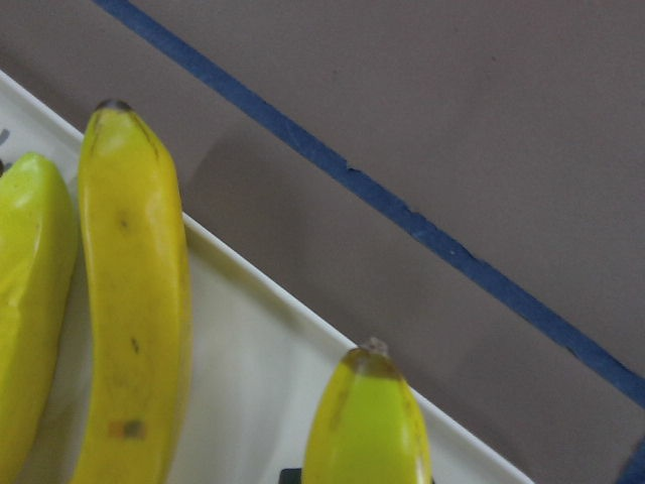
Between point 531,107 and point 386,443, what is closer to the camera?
point 386,443

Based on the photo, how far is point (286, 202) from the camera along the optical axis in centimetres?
20.2

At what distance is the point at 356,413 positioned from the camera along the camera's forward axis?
12.0 centimetres

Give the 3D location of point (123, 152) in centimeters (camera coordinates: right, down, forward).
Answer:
(-6.6, -3.0, 15.4)

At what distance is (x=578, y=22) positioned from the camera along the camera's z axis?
0.210 metres

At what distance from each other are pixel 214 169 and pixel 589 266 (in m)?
0.165

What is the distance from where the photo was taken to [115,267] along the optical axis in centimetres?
15.2

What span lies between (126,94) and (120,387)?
0.423 ft

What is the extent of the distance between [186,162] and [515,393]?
0.169 meters

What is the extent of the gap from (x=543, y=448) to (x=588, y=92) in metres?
0.153

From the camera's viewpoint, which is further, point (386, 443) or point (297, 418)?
point (297, 418)

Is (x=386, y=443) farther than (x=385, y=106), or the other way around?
(x=385, y=106)

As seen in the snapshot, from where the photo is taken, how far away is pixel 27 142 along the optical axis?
205 millimetres

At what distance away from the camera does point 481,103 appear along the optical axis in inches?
8.11

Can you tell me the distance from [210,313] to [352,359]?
0.084 metres

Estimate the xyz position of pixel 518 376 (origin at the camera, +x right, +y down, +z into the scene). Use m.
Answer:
(0.080, 0.054, 0.193)

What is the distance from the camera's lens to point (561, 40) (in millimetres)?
209

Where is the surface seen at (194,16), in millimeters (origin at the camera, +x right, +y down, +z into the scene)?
(-58, -103, 212)

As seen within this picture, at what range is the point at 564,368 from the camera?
0.193 meters

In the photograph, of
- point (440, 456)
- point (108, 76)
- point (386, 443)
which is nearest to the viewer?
point (386, 443)

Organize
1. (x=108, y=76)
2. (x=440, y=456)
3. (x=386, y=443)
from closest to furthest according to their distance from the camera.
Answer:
(x=386, y=443) < (x=440, y=456) < (x=108, y=76)

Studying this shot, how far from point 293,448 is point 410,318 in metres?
0.071

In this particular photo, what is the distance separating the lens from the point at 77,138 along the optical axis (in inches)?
7.90
